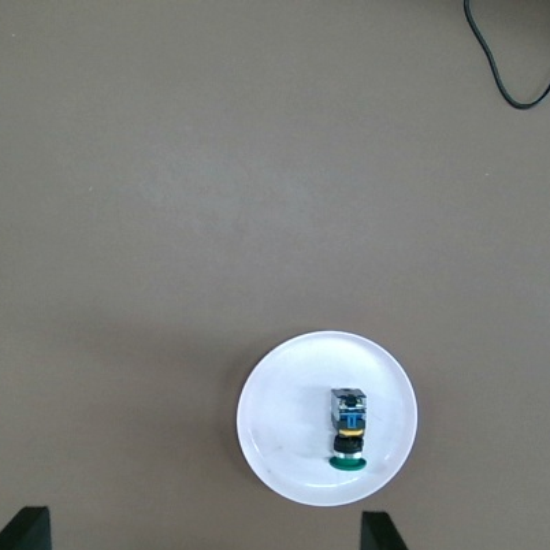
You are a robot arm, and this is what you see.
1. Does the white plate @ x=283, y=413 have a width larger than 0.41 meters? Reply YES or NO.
NO
